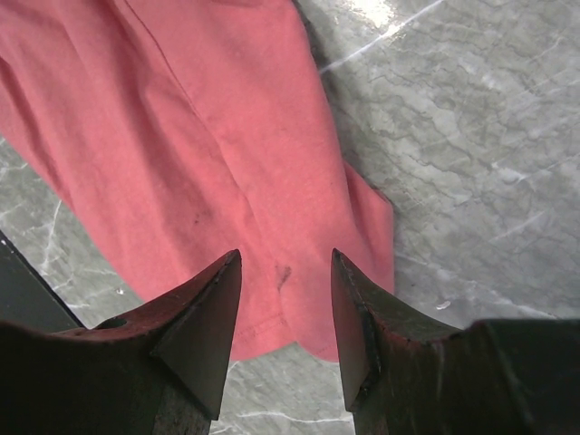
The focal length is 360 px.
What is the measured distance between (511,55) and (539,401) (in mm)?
187

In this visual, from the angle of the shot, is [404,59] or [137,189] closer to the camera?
[404,59]

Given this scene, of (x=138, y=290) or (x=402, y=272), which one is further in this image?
(x=138, y=290)

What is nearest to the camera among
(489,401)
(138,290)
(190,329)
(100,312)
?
(489,401)

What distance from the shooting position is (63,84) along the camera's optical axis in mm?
269

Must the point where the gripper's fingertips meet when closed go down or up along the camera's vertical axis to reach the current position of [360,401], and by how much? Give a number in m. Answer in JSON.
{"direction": "down", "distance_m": 0.023}

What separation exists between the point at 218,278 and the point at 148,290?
19.2 cm

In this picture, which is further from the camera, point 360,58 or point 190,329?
point 360,58

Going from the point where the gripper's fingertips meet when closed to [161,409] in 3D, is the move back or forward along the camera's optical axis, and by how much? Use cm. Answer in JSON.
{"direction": "back", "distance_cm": 8.0}

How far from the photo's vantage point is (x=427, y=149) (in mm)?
194

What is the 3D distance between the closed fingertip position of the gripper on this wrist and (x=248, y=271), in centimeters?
9.9

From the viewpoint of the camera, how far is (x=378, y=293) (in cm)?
9.7

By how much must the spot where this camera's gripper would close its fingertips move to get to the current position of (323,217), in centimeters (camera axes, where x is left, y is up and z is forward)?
(-2.0, 1.8, 4.5)

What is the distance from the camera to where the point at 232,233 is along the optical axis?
0.243 metres

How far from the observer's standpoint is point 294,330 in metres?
0.210

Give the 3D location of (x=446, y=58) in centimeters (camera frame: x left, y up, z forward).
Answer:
(-7.6, 8.0, 17.9)

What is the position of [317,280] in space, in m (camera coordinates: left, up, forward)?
(-0.012, -0.037, 0.203)

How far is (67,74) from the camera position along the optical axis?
266 millimetres

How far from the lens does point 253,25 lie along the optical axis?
192mm

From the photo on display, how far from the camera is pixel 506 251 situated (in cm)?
19.3

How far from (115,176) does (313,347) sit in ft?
0.618

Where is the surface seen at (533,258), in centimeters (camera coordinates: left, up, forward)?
(-12.7, -2.3, 19.0)

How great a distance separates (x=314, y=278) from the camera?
0.204 metres

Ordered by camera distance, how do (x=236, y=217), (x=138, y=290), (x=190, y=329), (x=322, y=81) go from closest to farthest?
(x=190, y=329)
(x=322, y=81)
(x=236, y=217)
(x=138, y=290)

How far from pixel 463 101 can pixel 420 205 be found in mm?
59

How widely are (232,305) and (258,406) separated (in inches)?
7.97

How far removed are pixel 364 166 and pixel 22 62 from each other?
10.99 inches
